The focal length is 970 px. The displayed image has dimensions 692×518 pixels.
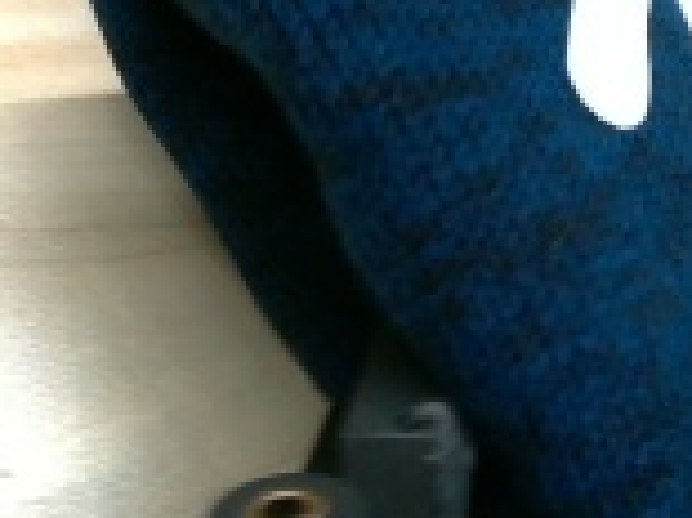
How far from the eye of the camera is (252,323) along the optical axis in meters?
0.112

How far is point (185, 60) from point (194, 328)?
0.033 meters

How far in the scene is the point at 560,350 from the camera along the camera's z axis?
7.2 centimetres

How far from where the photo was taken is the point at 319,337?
9.1 centimetres

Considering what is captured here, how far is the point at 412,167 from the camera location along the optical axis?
0.072 meters

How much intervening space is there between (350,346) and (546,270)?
2.4cm

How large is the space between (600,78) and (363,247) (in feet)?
0.078

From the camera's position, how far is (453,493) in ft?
0.231

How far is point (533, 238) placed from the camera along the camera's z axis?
0.238 ft

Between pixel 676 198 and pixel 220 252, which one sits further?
pixel 220 252

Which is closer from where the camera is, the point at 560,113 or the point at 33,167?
the point at 560,113

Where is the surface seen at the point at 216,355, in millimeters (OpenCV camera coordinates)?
(-13, 11, 109)

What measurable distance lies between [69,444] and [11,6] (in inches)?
2.21

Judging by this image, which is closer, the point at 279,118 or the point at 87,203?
the point at 279,118

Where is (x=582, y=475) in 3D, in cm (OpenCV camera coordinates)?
(1.8, 1.6, 7.1)

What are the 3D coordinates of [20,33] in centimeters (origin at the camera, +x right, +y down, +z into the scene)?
(-3.7, -2.6, 12.5)

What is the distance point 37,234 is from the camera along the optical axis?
0.365 ft

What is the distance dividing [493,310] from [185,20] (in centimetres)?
3.8

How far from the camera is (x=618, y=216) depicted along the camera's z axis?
7.5cm

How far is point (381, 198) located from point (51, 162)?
0.183 ft

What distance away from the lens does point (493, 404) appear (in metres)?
0.072
